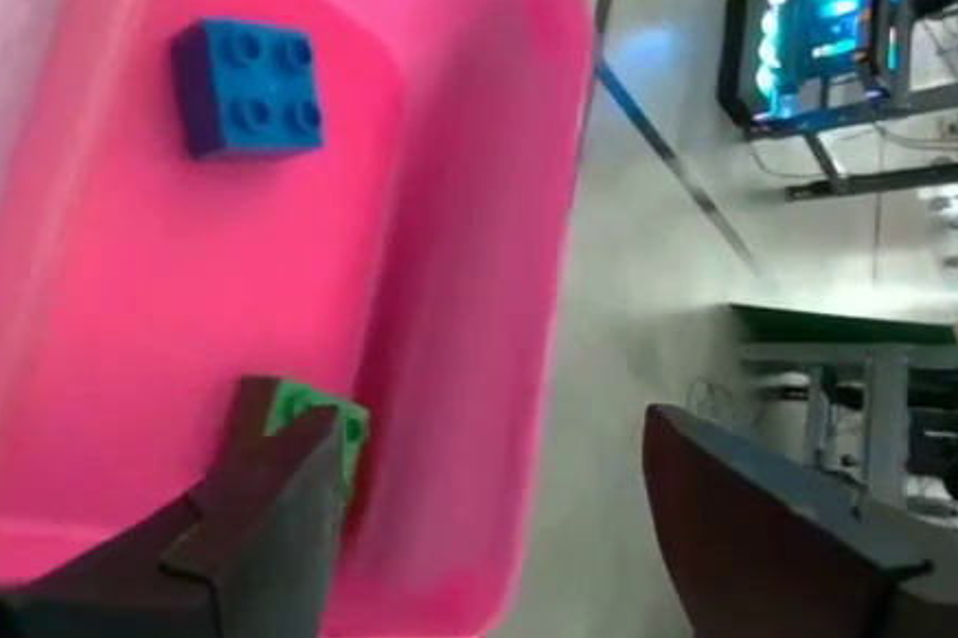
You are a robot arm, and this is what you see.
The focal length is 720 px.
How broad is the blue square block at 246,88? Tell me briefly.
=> The blue square block at 246,88 is approximately 37 mm in width.
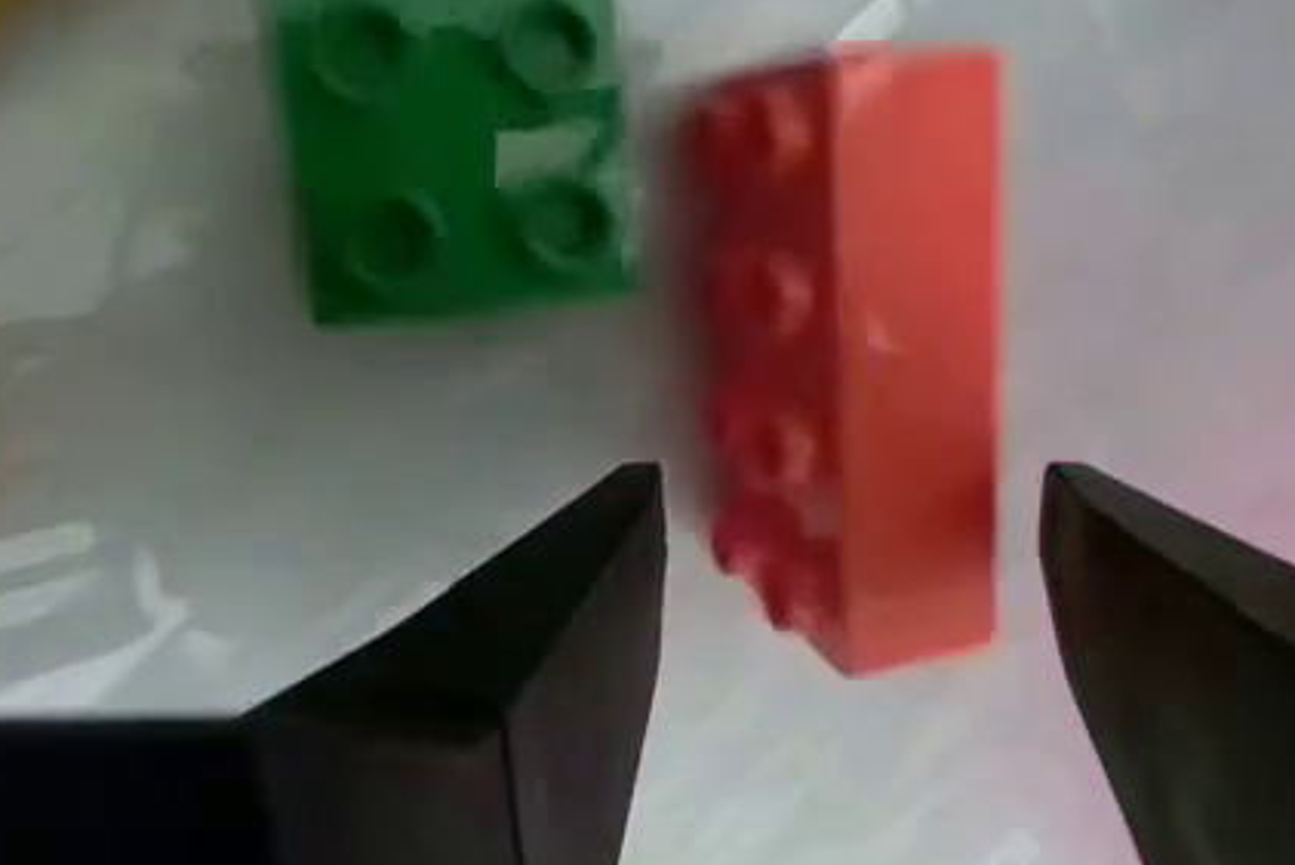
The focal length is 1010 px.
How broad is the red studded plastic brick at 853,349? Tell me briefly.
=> The red studded plastic brick at 853,349 is approximately 37 mm in width.
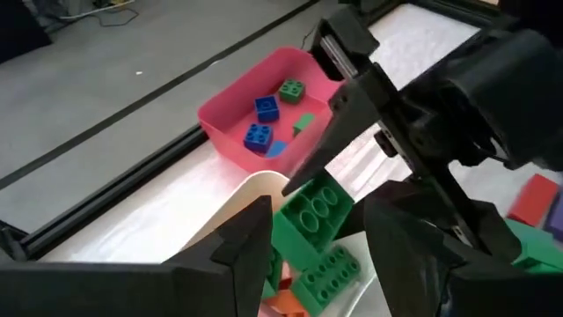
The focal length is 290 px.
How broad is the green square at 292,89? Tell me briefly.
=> The green square at 292,89 is approximately 36 mm in width.
